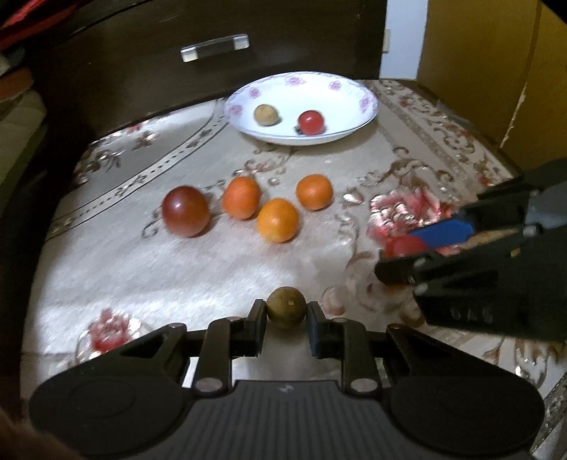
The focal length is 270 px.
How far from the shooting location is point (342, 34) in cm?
29.7

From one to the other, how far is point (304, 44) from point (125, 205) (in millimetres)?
327

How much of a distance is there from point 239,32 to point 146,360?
38.2 cm

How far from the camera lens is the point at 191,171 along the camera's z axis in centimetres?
26.2

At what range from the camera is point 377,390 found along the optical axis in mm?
57

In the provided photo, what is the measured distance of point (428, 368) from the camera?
0.200ft

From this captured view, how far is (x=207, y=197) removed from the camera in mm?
236

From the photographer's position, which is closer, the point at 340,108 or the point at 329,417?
the point at 329,417

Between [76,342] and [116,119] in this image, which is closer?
[76,342]

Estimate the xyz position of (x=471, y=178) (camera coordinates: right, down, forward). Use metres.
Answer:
(0.202, -0.072, 0.228)

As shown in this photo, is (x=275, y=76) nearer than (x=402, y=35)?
Yes

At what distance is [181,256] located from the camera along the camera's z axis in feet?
0.66

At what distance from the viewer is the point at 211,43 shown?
0.26 metres

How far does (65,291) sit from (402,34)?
3.466 ft

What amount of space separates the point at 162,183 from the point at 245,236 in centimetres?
12.4

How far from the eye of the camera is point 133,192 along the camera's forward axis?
249 millimetres

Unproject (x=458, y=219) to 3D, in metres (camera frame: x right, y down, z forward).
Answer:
(0.108, -0.016, 0.138)

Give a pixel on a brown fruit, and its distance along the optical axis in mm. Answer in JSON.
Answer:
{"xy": [286, 307], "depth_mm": 140}
